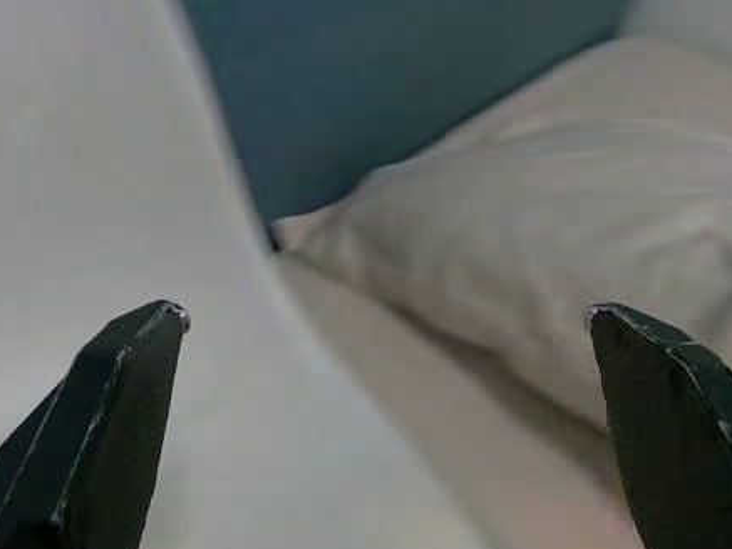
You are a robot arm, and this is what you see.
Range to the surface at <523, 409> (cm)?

54.6 centimeters

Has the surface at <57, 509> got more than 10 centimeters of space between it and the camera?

nope

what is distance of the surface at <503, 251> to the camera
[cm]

55.8 centimeters

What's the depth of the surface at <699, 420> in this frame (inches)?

3.3 inches

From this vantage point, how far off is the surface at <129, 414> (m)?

0.085 meters

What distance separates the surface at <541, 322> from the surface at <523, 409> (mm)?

72 millimeters

